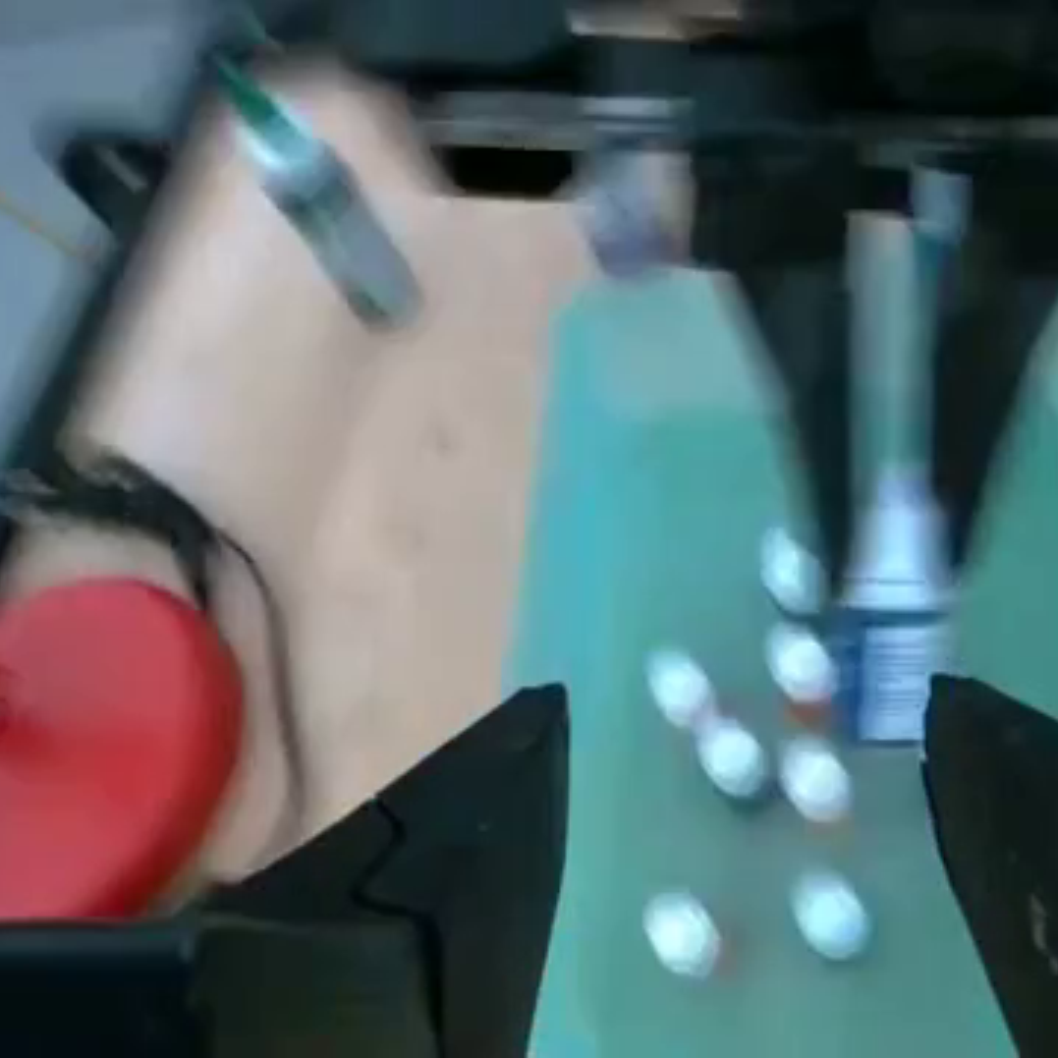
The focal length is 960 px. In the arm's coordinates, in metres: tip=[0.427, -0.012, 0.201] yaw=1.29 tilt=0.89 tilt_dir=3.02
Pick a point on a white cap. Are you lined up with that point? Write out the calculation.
White cap: pixel (685, 938)
Spot straight below the gripper: (820, 926)
Error right in the image ≈ -0.037 m
Error up in the image ≈ -0.002 m
Image right, in the arm's axes = (cos(yaw), sin(yaw)) = (cos(1.29), sin(1.29)) = (0.277, 0.961)
Image up, in the arm's axes = (-sin(yaw), cos(yaw)) = (-0.961, 0.277)
Move = error right × image right + error up × image up = -0.037 × (0.277, 0.961) + (-0.002) × (-0.961, 0.277) = (-0.008, -0.036) m
New position = tip + move = (0.427, -0.012) + (-0.008, -0.036) = (0.419, -0.048) m
Distance to move = √((-0.008)² + (-0.036)²) = 0.037 m
Lined up (within 0.02 m)? 0.037 ≥ 0.02, so no
